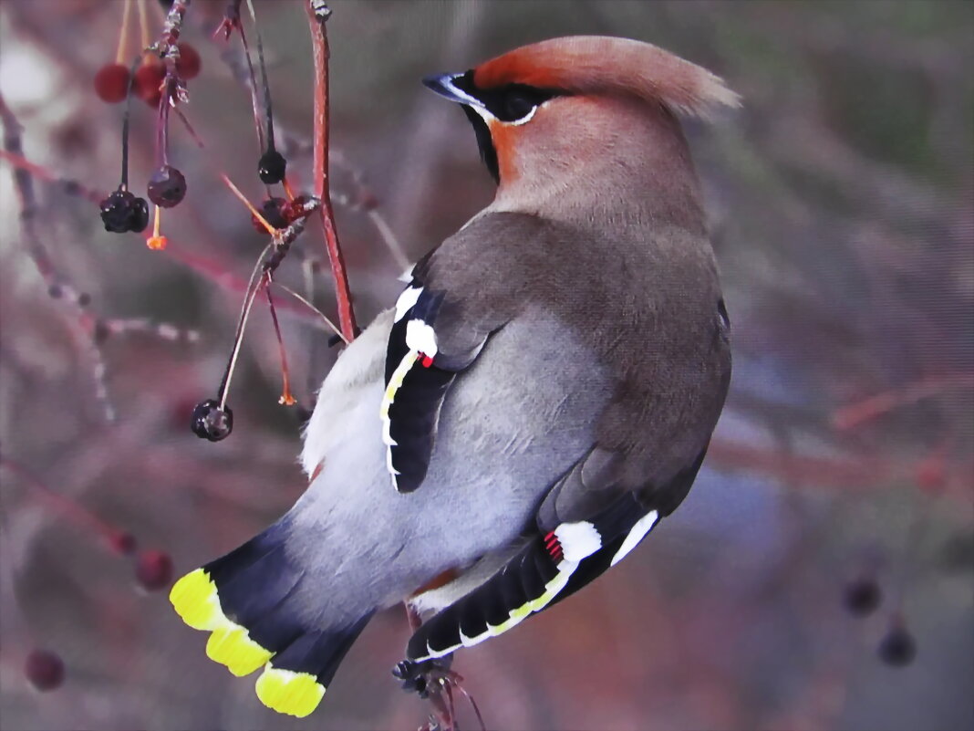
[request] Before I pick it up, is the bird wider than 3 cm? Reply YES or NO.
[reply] YES.
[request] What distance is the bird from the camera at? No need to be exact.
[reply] 28 cm.
